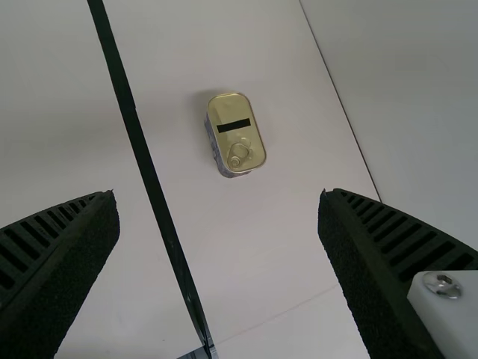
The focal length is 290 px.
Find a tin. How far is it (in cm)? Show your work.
Pixel: (236, 131)
Opposite edges: (219, 94), (246, 174)
Span in pixels = √((246 - 219)² + (174 - 94)²) = 84 px
True span ≈ 10.4 cm
Depth = focal length · true span / span in pixels = 290 · 10.4 / 84 = 35.9 cm
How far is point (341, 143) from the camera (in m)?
0.450
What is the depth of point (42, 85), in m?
0.359
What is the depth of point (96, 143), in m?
0.361
